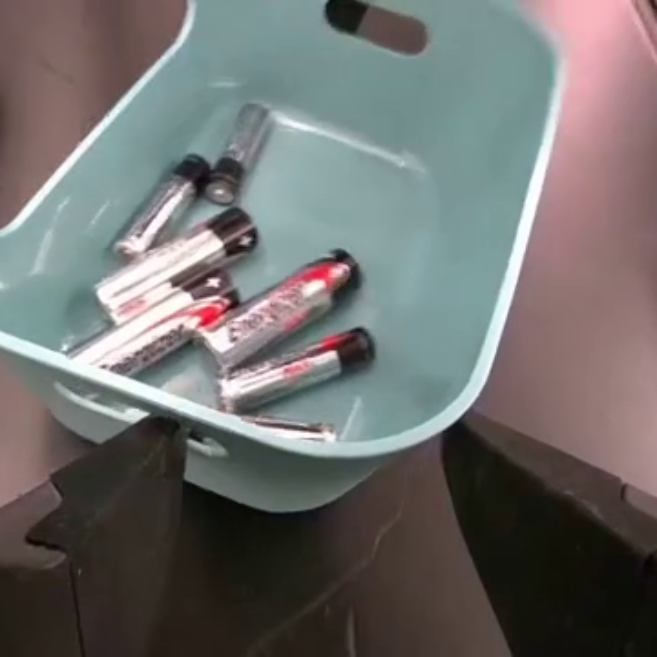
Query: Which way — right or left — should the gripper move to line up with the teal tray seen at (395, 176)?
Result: Right
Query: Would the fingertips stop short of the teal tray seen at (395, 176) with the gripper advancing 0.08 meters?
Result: Yes
